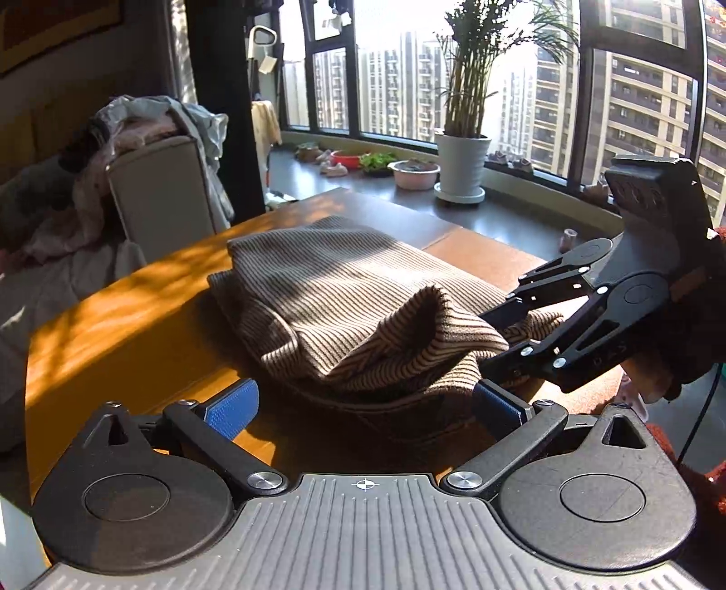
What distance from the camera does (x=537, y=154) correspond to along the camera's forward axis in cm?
175.9

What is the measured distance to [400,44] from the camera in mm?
2047

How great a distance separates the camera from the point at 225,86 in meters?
1.060

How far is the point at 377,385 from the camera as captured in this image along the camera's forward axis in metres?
0.187

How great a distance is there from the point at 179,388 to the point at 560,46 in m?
2.113

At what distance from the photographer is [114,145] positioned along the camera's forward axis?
57.8 cm

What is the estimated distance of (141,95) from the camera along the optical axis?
3.021ft

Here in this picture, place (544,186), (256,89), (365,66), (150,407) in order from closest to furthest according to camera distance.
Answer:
(150,407), (544,186), (365,66), (256,89)

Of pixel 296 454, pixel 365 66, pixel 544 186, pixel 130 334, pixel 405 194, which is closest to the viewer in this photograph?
pixel 296 454

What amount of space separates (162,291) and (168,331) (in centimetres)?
8.6

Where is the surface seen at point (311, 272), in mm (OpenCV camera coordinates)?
(-48, -24, 304)

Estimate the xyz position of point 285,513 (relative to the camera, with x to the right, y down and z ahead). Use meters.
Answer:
(-0.013, 0.037, 0.048)

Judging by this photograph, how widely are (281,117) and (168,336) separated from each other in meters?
3.963

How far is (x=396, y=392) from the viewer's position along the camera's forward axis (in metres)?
0.186

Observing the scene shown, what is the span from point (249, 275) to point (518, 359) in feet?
0.785

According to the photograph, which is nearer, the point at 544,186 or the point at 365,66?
the point at 544,186

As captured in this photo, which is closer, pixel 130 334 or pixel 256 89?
pixel 130 334

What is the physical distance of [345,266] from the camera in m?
0.316

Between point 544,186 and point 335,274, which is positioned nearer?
point 335,274

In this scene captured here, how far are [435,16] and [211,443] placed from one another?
2.626 metres

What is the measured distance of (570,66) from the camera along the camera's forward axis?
128.5 centimetres

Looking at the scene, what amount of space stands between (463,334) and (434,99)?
2481 mm

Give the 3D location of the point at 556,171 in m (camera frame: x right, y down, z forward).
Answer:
(1.166, -0.770, 1.719)
